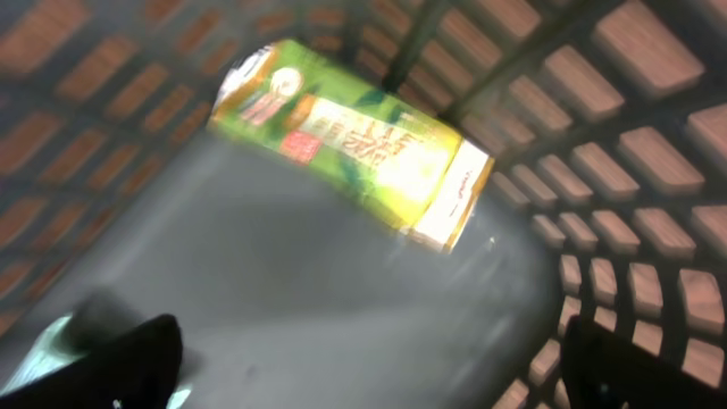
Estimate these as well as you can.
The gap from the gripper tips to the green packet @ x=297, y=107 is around 12.8 centimeters.
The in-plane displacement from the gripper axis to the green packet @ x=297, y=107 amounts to 3.4 centimeters left and 3.5 centimeters up.
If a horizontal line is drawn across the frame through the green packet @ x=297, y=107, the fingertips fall below it.
